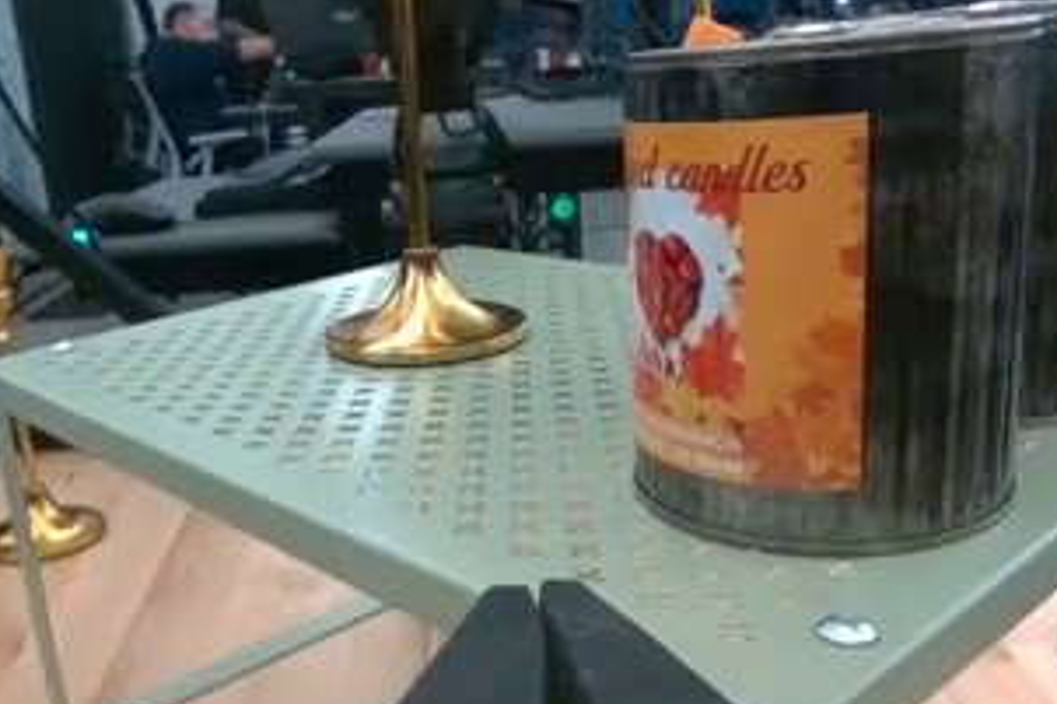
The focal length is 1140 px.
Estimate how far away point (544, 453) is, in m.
0.269
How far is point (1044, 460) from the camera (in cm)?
23.7
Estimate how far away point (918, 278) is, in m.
0.188
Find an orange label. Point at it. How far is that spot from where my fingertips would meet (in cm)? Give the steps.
Where the fingertips would meet: pixel (547, 636), depth ≈ 10.9 cm
Orange label: pixel (743, 187), depth ≈ 19.2 cm
Forward = object depth − fingertip depth = 19.2 − 10.9 = 8.3 cm
Right of the fingertips ≈ 4.1 cm
Down from the fingertips ≈ -6.1 cm
Distance = √(forward² + right² + down²) = √(8.3² + 4.1² + (-6.1)²) = 11.1 cm
